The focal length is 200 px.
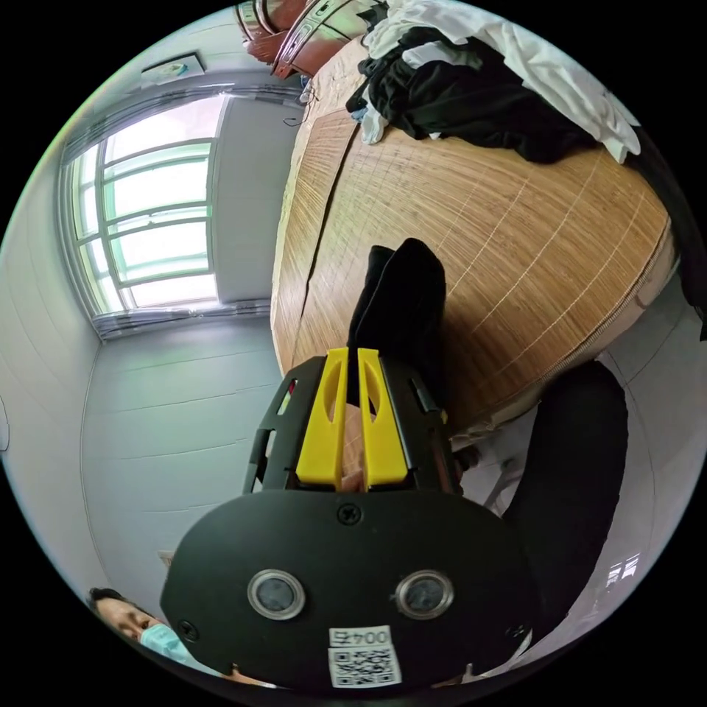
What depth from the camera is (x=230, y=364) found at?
230.3 centimetres

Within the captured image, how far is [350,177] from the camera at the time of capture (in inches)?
19.11

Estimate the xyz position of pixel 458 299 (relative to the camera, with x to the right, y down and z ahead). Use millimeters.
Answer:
(160, -91, 288)

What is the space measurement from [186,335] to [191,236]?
1.315 m

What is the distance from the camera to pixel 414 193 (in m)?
0.314

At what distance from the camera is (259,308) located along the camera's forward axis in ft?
8.609

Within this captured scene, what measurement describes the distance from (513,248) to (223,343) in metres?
2.968

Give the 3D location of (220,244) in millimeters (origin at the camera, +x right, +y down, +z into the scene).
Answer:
(-1503, -1263, 1793)

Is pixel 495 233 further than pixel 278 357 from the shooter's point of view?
No

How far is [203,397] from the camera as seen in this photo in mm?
1948

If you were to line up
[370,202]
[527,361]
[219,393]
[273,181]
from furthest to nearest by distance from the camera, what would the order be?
[219,393] → [273,181] → [370,202] → [527,361]

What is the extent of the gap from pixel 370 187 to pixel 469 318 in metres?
0.428

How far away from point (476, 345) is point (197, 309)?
3146mm

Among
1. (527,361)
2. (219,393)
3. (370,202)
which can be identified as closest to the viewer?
(527,361)

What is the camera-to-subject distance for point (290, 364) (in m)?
1.419

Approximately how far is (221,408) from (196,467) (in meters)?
0.709

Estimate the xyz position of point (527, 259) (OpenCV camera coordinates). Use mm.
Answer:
(215, -122, 183)

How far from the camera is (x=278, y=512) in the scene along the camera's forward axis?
44mm

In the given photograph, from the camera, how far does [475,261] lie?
0.250 m

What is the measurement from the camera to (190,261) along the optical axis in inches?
75.78

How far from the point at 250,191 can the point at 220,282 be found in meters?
1.204

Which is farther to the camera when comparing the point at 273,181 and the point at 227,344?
the point at 227,344

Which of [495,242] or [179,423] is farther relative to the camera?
[179,423]
